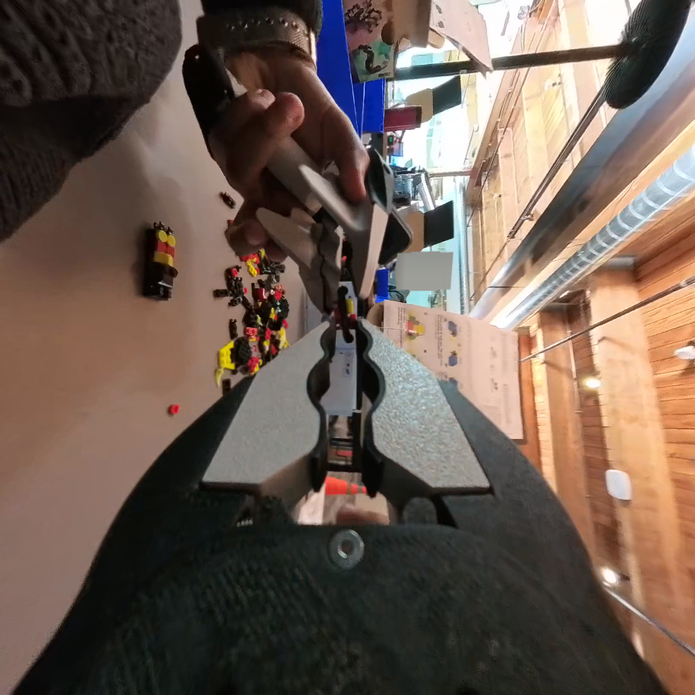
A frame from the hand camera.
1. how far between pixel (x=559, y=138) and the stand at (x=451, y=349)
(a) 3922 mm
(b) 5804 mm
b
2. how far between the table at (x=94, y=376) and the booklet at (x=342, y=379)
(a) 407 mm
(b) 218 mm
a
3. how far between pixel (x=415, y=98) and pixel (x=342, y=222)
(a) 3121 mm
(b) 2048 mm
a
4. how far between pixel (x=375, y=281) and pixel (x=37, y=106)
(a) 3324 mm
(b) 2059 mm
b
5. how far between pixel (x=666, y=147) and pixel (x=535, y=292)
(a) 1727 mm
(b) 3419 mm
a
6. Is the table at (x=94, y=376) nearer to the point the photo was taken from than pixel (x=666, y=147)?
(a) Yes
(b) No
a
